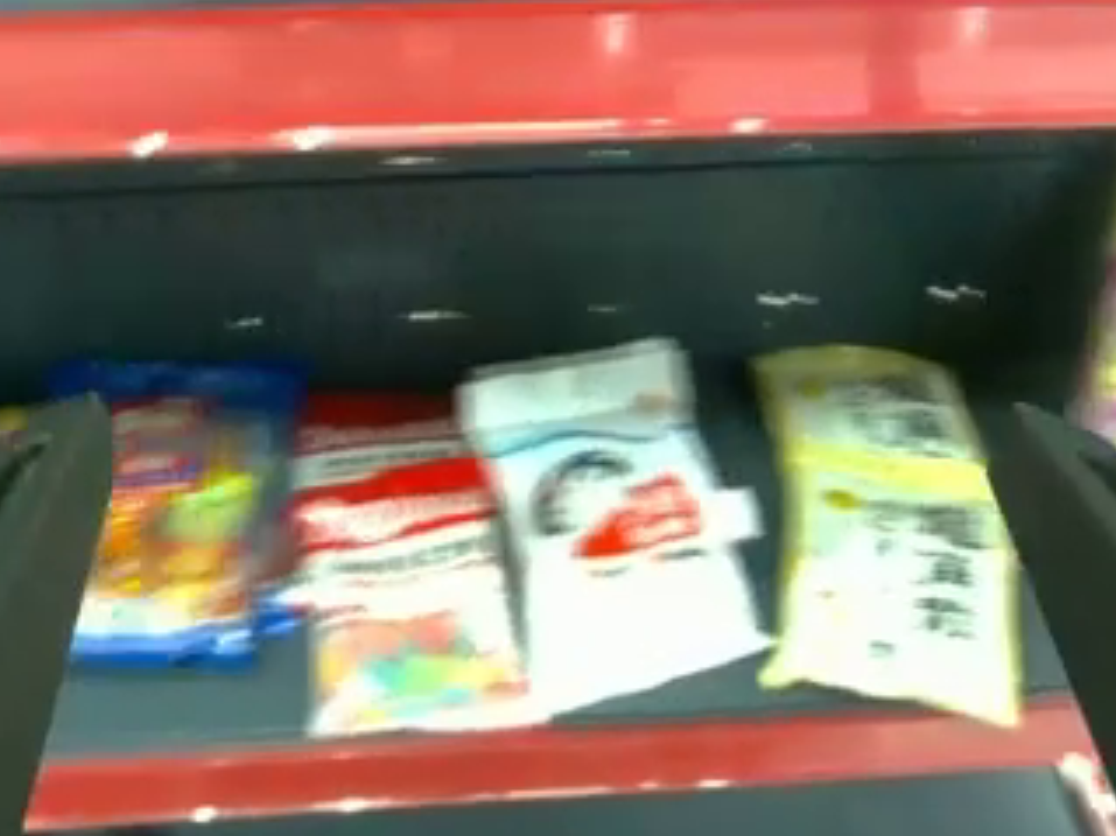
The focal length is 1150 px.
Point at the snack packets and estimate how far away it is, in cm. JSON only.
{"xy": [561, 557], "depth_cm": 67.1}
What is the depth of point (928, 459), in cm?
74.9
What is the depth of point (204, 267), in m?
0.747
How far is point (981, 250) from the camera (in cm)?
77.8
